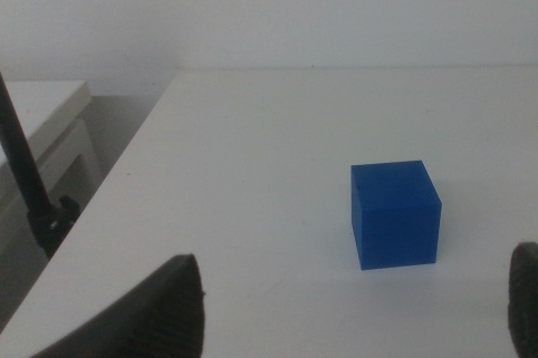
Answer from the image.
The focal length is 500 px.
**In gripper-forward terms, how far away is the blue cube at (394, 196) from the tips? Roughly is fine. Reply in plain English.**
Around 7 inches to go.

**Compute the lateral displacement of the blue cube at (394, 196) from the center of the fingertips. Roughly is fine. Reply in plain English.**
Estimate: 1 inch to the right.

**Is the gripper going to be short of the black stand at (51, 219) even after moving 20 inches in the direction it points? True or false?**
False

**How far apart sideways are the gripper tips and the black stand at (51, 219), and in what direction? Roughly is fine. Reply in plain English.**
Something like 11 inches to the left.

